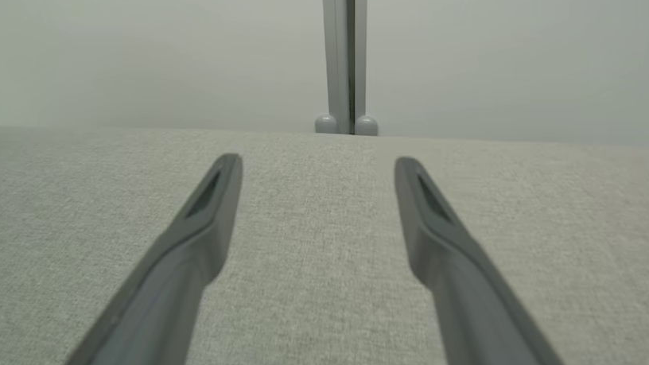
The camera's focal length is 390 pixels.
**Say the depth of the surface at <538, 193>.**
27.4 centimetres

**how far away is the grey post at pixel <337, 1> from the camera in this shot**
55.1 centimetres

**What is the distance between the surface at <388, 58> and the grey post at pixel <337, 1>, measured point to point?**
11.4 centimetres

**Which of the surface at <388, 58> or the surface at <370, 258> is the shorter distance from the camera?**
the surface at <370, 258>

**From this vantage point, how far off is the surface at <608, 10>?**
48.8 centimetres

